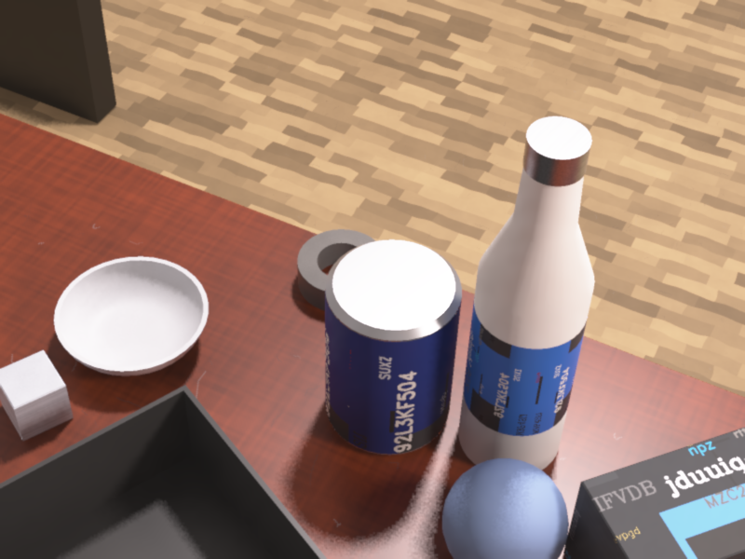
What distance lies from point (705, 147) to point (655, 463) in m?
1.394

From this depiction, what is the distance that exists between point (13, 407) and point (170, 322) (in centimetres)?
12.1

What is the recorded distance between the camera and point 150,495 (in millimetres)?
732

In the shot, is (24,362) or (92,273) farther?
(92,273)

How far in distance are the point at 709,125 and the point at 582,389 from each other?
4.351 feet

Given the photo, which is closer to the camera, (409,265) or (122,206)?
(409,265)

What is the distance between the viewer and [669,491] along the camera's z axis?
66.2cm

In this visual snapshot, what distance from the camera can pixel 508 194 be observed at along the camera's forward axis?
6.252ft

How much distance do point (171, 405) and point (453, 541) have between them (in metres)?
0.169

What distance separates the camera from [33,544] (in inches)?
27.91

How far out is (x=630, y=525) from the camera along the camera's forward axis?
25.48 inches

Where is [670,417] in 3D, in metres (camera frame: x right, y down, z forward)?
(0.179, 0.083, 0.782)

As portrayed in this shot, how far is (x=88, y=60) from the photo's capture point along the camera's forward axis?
1.901 metres

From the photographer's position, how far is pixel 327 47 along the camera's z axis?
84.10 inches

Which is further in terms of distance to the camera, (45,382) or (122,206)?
(122,206)

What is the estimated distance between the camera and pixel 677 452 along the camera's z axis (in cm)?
67.8

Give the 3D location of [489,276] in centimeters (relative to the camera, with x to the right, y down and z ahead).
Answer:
(5.9, -0.2, 65.6)
